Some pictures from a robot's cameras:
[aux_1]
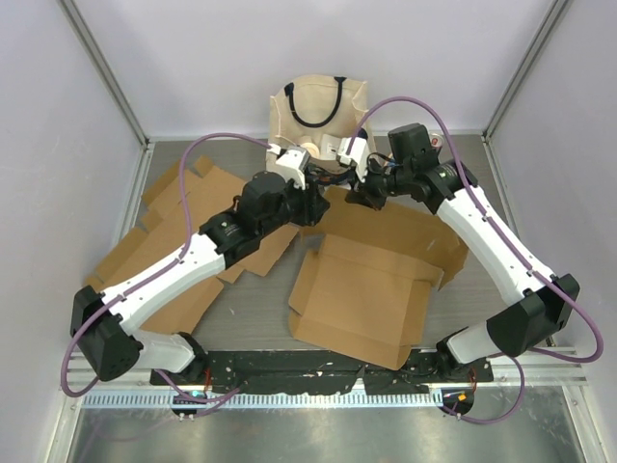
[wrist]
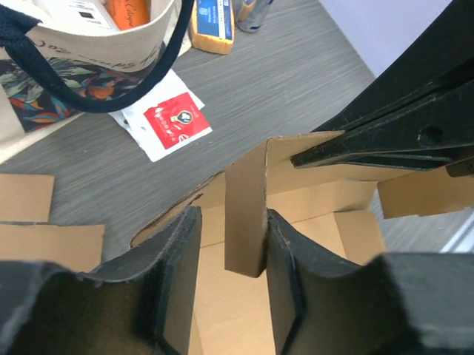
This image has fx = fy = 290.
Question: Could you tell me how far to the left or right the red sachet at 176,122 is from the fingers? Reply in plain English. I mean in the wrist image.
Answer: To be in line with the red sachet at 176,122, the fingertips should slide 3.4 in to the left.

